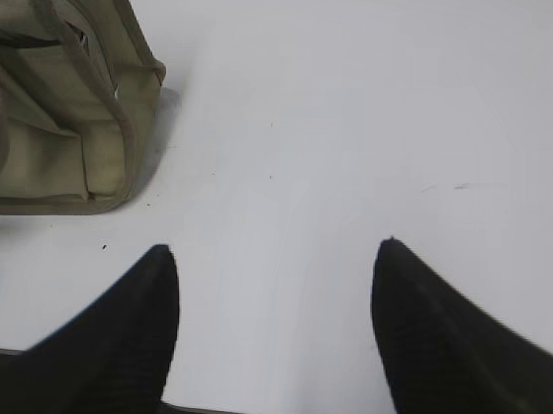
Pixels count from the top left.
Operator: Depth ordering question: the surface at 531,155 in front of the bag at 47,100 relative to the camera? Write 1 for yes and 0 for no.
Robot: 0
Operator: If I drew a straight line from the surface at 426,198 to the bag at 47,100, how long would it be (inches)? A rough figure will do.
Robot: 12 inches
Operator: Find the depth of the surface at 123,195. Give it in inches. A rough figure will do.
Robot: 16 inches
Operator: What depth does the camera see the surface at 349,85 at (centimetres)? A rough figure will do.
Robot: 48 centimetres
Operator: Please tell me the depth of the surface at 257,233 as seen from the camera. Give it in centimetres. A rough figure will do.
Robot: 40 centimetres
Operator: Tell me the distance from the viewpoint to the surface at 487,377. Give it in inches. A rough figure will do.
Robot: 3 inches
